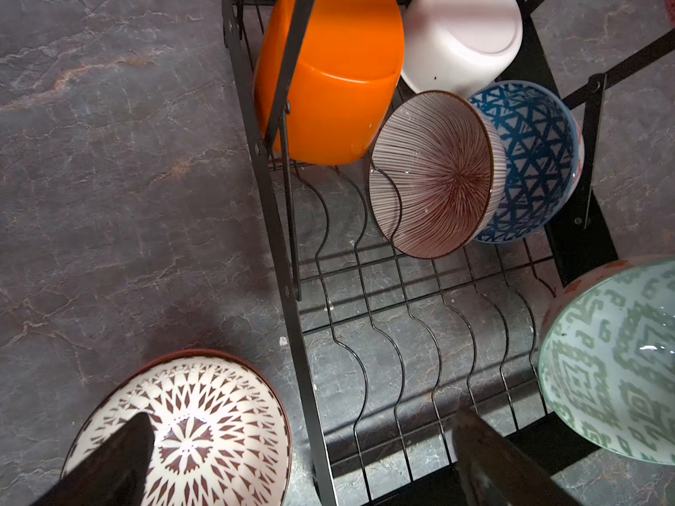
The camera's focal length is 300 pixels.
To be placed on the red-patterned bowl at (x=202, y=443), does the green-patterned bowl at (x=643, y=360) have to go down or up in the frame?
down
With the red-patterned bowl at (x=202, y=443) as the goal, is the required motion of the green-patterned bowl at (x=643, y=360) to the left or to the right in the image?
left
